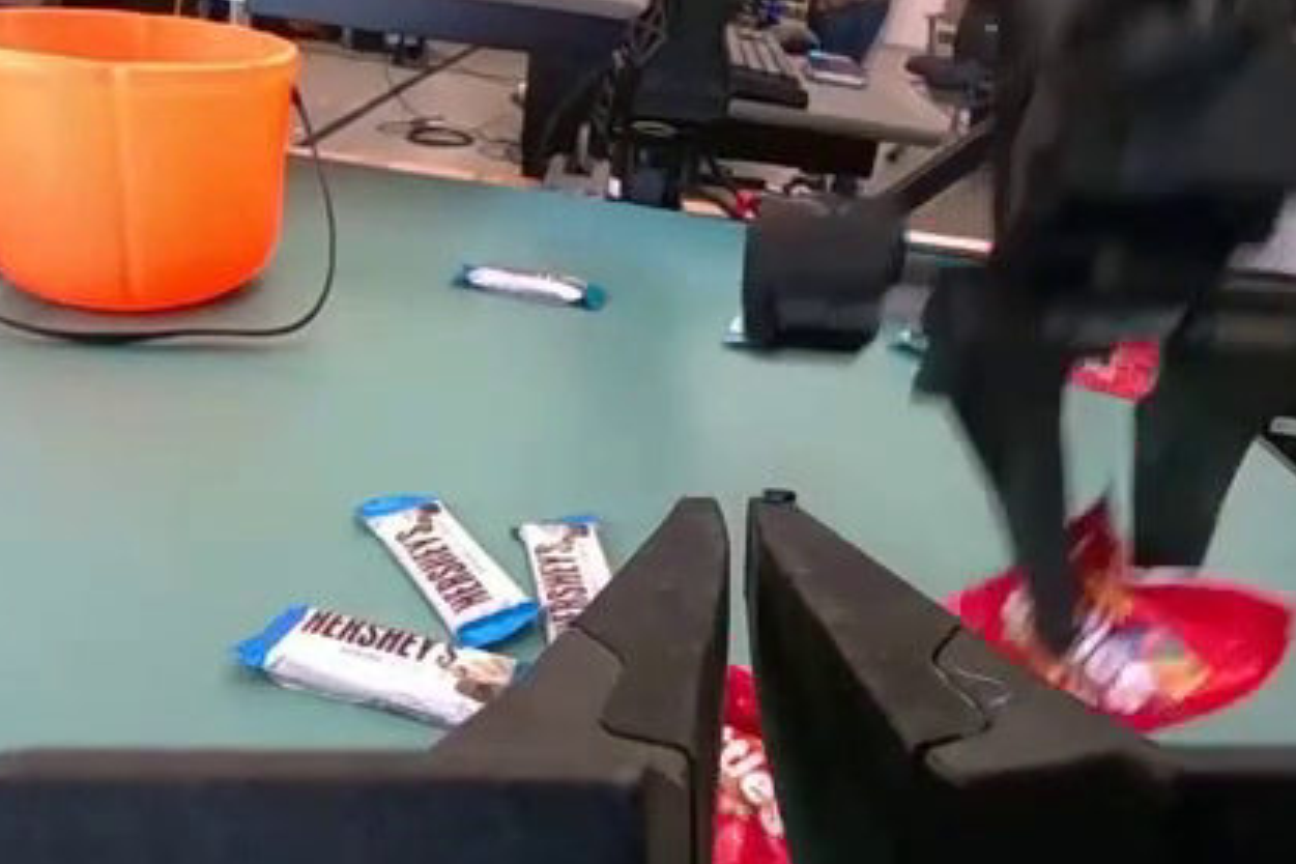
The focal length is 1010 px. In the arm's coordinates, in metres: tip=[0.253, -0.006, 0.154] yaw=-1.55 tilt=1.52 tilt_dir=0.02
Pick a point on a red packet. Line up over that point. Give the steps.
Red packet: at (1185, 635)
Going straight down, the gripper lands: below the picture
Offset right in the picture ≈ 0.120 m
Offset up in the picture ≈ 0.089 m
Picture right, in the arm's axes = (cos(yaw), sin(yaw)) = (cos(-1.55), sin(-1.55)) = (0.021, -1.000)
Picture up, in the arm's axes = (-sin(yaw), cos(yaw)) = (1.000, 0.021)
Move = offset right · picture right + offset up · picture up = 0.120 · (0.021, -1.000) + 0.089 · (1.000, 0.021) = (0.092, -0.118) m
New position = tip + move = (0.253, -0.006) + (0.092, -0.118) = (0.345, -0.124) m
Length of the move = √(0.092² + (-0.118)²) = 0.150 m
Lined up before moving (within 0.02 m)? 0.150 ≥ 0.02, so no
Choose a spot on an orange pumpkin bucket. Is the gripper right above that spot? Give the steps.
Orange pumpkin bucket: at (116, 107)
Going straight down, the gripper lands: below the picture
Offset right in the picture ≈ -0.249 m
Offset up in the picture ≈ 0.366 m
Picture right, in the arm's axes = (cos(yaw), sin(yaw)) = (cos(-1.55), sin(-1.55)) = (0.021, -1.000)
Picture up, in the arm's axes = (-sin(yaw), cos(yaw)) = (1.000, 0.021)
Move = offset right · picture right + offset up · picture up = -0.249 · (0.021, -1.000) + 0.366 · (1.000, 0.021) = (0.361, 0.257) m
New position = tip + move = (0.253, -0.006) + (0.361, 0.257) = (0.614, 0.251) m
Length of the move = √(0.361² + 0.257²) = 0.443 m
Lined up (within 0.02 m)? 0.443 ≥ 0.02, so no
